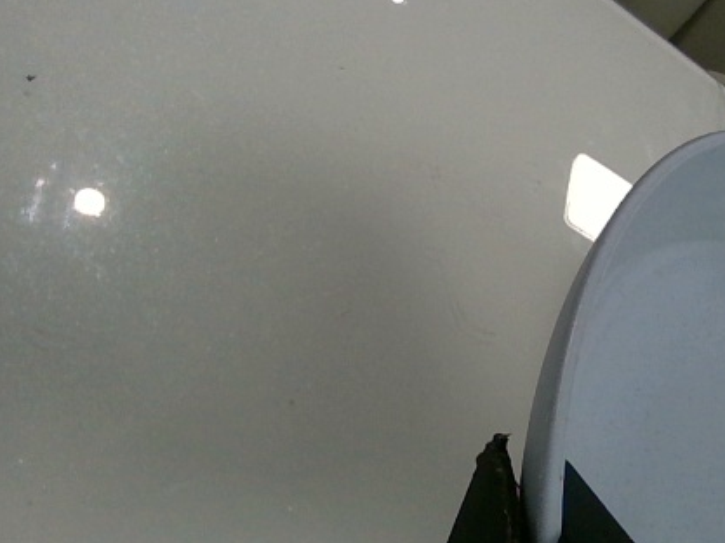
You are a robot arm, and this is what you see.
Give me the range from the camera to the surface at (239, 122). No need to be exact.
roughly 0.39 meters
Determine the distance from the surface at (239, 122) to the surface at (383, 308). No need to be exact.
roughly 0.13 meters
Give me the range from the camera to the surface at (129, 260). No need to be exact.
roughly 0.33 meters
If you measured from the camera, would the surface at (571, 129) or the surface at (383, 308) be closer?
the surface at (383, 308)
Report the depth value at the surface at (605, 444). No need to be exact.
roughly 0.12 meters
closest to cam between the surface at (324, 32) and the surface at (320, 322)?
the surface at (320, 322)
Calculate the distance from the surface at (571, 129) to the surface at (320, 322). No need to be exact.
roughly 0.28 meters
